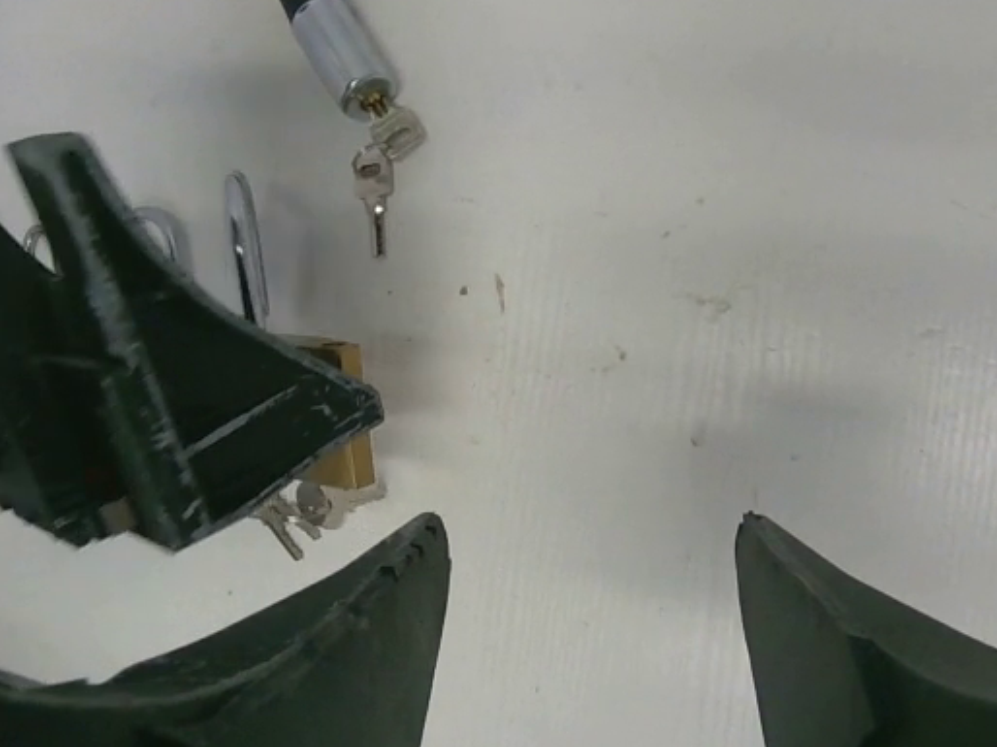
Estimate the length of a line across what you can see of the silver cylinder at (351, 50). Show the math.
Actual span ≈ 2.5 cm
Endpoints: (318, 73), (371, 37)
Span in pixels = √((371 - 318)² + (73 - 37)²) = 64 px
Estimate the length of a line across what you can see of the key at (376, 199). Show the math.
Actual span ≈ 4.4 cm
Endpoints: (369, 146), (384, 256)
Span in pixels = √((384 - 369)² + (256 - 146)²) = 111 px
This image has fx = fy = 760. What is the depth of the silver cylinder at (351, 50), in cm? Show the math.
Depth = focal length · actual span / span in pixels = 760 · 2.5 / 64 = 29.7 cm
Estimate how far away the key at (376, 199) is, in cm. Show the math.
Depth = focal length · actual span / span in pixels = 760 · 4.4 / 111 = 30.1 cm
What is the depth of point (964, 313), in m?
0.250
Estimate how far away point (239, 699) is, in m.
0.063
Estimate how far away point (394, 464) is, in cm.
32.5
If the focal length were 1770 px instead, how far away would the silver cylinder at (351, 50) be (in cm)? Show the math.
Depth = focal length · actual span / span in pixels = 1770 · 2.5 / 64 = 69.1 cm
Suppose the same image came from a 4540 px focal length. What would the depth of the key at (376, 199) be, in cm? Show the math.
Depth = focal length · actual span / span in pixels = 4540 · 4.4 / 111 = 180.0 cm
